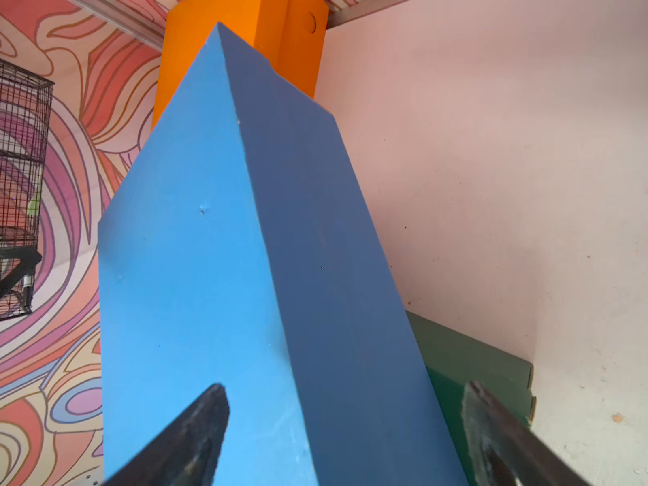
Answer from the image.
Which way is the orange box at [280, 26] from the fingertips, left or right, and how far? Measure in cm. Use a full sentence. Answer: The off-center distance of the orange box at [280, 26] from the gripper centerline is 9.8 cm to the left.
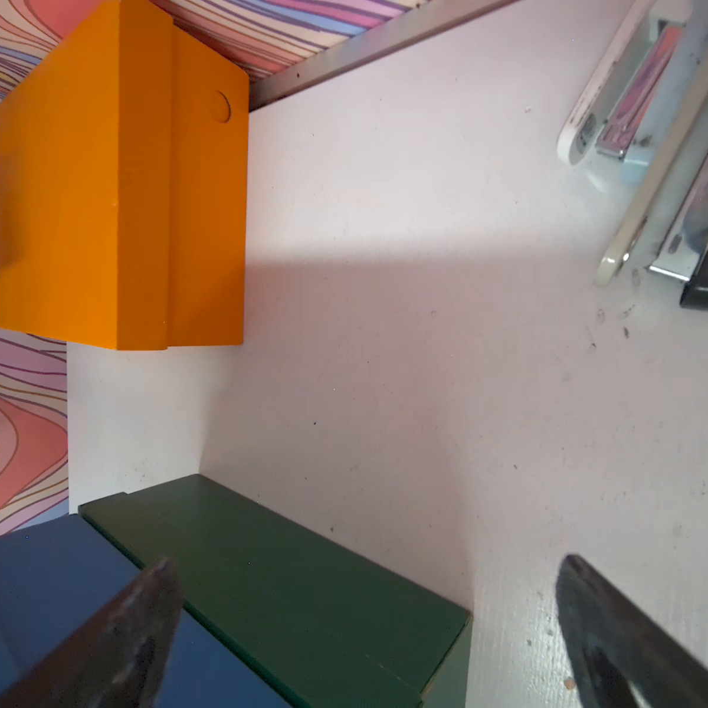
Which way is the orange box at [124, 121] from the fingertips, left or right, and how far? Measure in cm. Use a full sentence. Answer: The off-center distance of the orange box at [124, 121] from the gripper centerline is 19.5 cm to the left.
